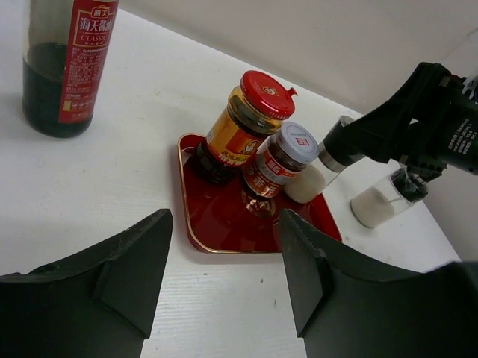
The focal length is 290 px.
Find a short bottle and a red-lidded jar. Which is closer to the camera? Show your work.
Short bottle: pixel (400, 189), depth ≈ 44.8 cm
Red-lidded jar: pixel (259, 104), depth ≈ 28.3 cm
Depths: 28.3 < 44.8
Closer: red-lidded jar
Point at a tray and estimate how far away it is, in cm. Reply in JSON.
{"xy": [231, 220], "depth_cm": 35.6}
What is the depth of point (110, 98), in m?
0.374
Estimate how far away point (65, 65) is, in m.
0.238
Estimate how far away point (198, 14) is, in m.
0.581
